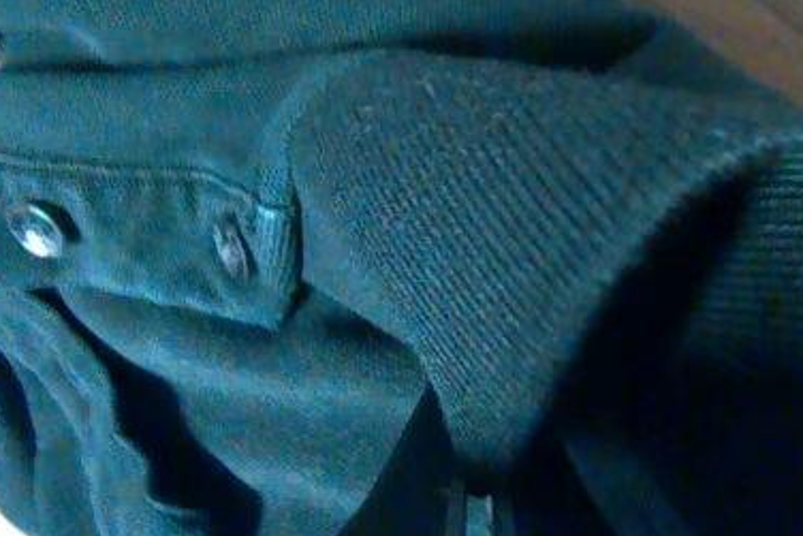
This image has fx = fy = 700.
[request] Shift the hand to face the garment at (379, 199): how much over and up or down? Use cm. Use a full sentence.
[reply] Aiming the tool tip at the garment without moving forward requires 1.2 centimetres to the left and 3.3 centimetres up.
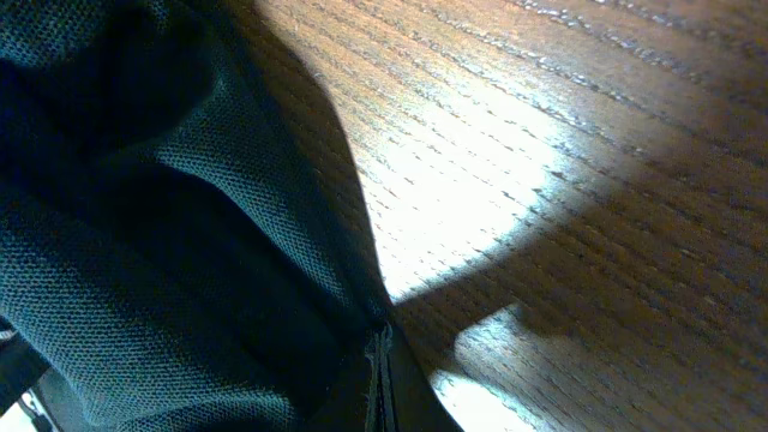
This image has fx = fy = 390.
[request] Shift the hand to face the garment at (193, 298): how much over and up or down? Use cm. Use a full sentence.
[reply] Aiming the tool tip at the garment without moving forward requires 4.4 centimetres to the left and 1.5 centimetres up.
